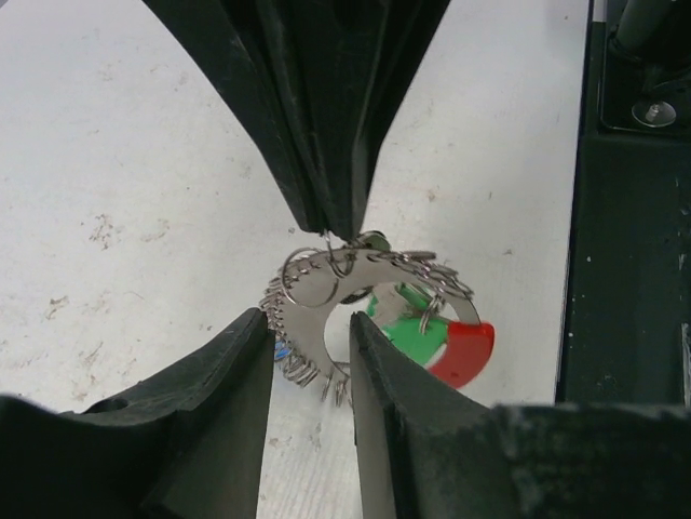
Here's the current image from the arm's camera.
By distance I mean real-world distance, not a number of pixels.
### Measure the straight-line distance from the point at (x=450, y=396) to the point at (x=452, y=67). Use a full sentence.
The segment joining the point at (x=450, y=396) and the point at (x=452, y=67) has a length of 41.1 cm.

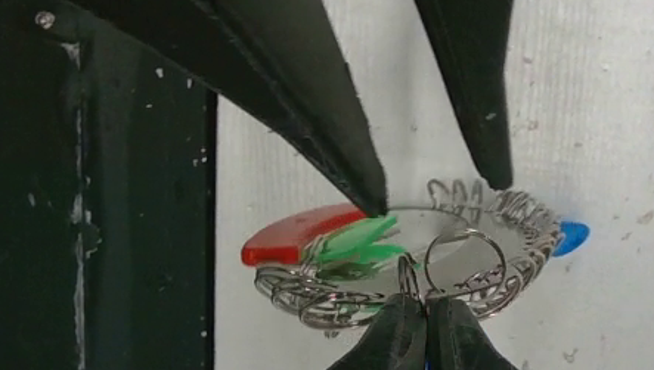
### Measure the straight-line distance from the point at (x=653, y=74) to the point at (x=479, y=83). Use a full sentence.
The segment joining the point at (x=653, y=74) and the point at (x=479, y=83) has a length of 21.0 cm.

